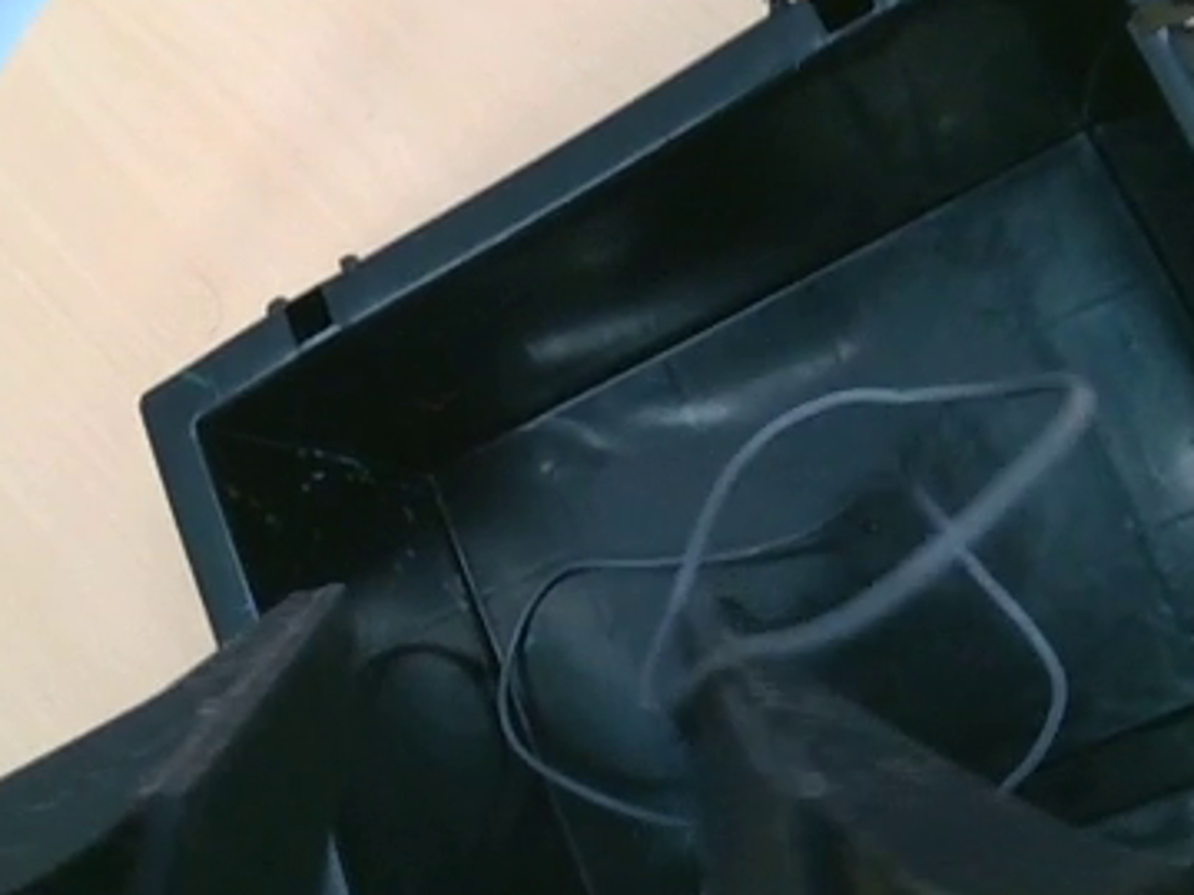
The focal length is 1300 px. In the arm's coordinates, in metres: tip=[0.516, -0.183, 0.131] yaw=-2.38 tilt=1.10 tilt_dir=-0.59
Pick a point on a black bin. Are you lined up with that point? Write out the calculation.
Black bin: at (1023, 147)
Going straight down, the gripper lands at: (751, 642)
Gap right in the picture ≈ 0.055 m
Gap up in the picture ≈ 0.085 m
Picture right, in the arm's axes = (cos(yaw), sin(yaw)) = (cos(-2.38), sin(-2.38)) = (-0.724, -0.690)
Picture up, in the arm's axes = (-sin(yaw), cos(yaw)) = (0.690, -0.724)
Move = gap right · picture right + gap up · picture up = 0.055 · (-0.724, -0.690) + 0.085 · (0.690, -0.724) = (0.019, -0.099) m
Target = tip + move = (0.516, -0.183) + (0.019, -0.099) = (0.535, -0.282) m
Distance to move = √(0.019² + (-0.099)²) = 0.101 m
Lined up (within 0.02 m)? 0.101 ≥ 0.02, so no
